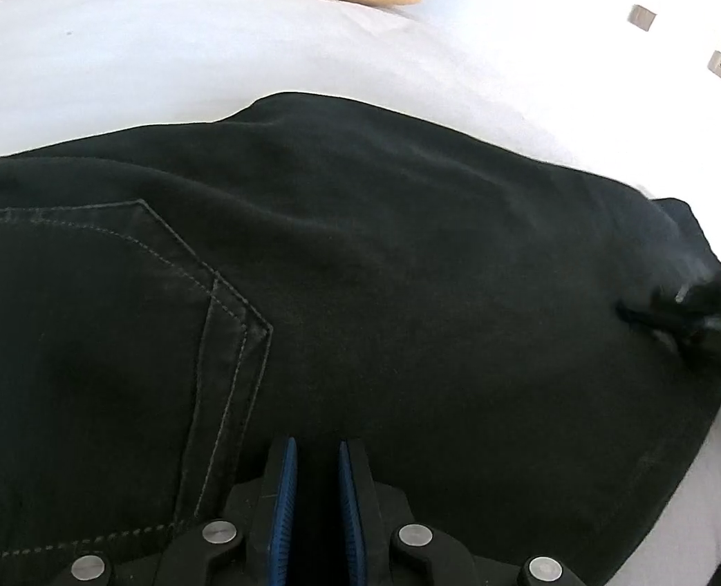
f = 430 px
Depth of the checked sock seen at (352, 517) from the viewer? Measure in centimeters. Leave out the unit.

checked sock not found

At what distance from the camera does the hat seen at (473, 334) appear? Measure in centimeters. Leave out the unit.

not in this picture

Find the depth of the black denim pants seen at (363, 285). Measure in centimeters. Leave out the unit.

14.4

Distance of the point at (139, 371) from the lens? Measure in centimeters. Leave out the unit.

10.5

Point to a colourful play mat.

not in this picture

Out of the point at (95, 248) and the point at (60, 435), which is closer in?

point at (60, 435)

